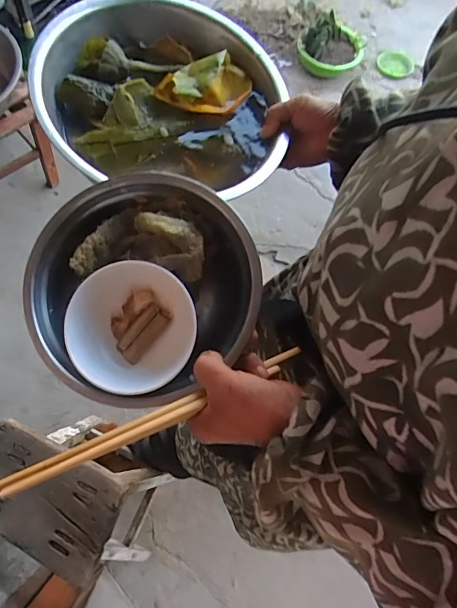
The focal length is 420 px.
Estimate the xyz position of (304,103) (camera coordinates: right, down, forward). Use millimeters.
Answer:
(73, -214, 485)

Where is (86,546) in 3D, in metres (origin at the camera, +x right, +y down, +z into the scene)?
(-0.241, 0.407, 0.658)

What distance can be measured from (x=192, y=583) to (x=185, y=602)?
4.7cm

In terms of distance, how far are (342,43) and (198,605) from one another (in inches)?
105.81

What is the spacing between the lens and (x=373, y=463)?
11.57 inches

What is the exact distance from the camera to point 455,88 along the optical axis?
0.800ft

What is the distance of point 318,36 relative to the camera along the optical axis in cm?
241.0

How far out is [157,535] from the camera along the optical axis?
111.0 centimetres

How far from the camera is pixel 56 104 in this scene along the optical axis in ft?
1.51

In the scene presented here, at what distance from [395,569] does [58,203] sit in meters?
1.52

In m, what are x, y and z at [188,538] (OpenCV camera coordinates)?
(-0.120, 0.646, 1.130)

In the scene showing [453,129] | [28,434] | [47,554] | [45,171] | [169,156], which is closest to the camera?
[453,129]

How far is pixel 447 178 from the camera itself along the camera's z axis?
0.21 metres

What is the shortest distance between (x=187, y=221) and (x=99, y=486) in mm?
548

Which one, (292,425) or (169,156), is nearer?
(292,425)

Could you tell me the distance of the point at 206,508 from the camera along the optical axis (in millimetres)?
1173

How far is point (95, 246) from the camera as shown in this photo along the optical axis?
0.38m

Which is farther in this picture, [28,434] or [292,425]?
[28,434]

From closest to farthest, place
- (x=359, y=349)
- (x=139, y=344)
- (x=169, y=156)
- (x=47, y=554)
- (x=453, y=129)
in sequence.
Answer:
1. (x=453, y=129)
2. (x=359, y=349)
3. (x=139, y=344)
4. (x=169, y=156)
5. (x=47, y=554)

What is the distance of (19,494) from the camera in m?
0.70

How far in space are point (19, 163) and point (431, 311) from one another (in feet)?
4.43

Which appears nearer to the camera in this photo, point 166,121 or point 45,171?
point 166,121

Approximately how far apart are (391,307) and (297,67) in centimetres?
261.3
